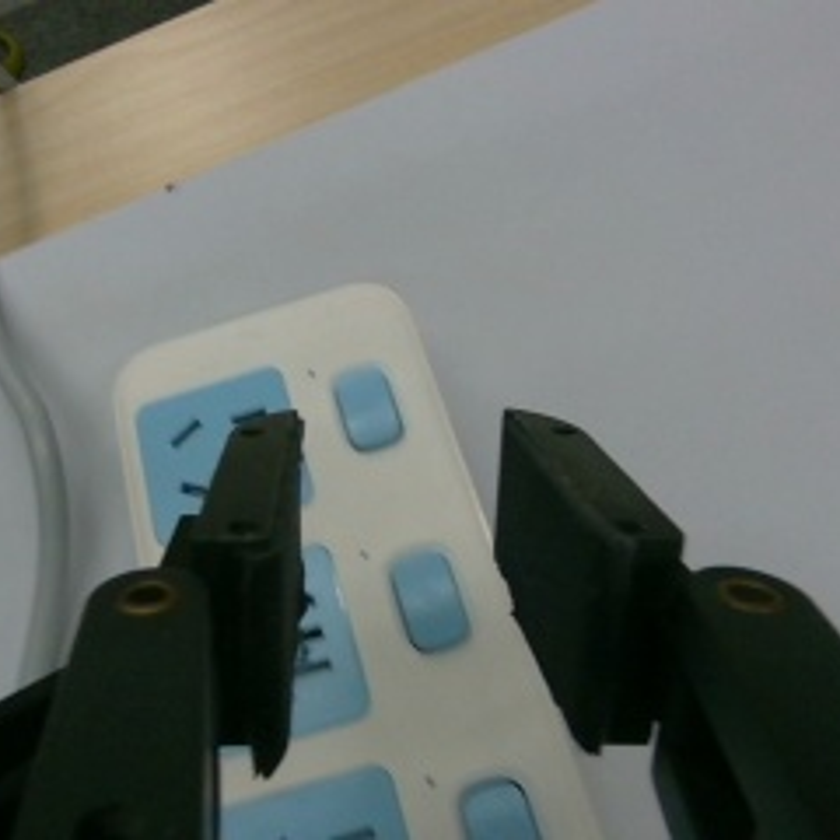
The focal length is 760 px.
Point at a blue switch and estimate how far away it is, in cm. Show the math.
Location: (428, 596)
Opposite edges: (412, 550), (445, 650)
Apparent size = √((445 − 412)² + (650 − 550)²) = 105 px
Actual size ≈ 1.9 cm
Depth = focal length × actual size ÷ apparent size = 760 × 1.9 ÷ 105 = 13.8 cm
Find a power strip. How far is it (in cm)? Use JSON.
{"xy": [456, 512], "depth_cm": 15.2}
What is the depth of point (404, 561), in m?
0.148
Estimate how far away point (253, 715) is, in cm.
7.5
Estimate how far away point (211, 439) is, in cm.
16.6
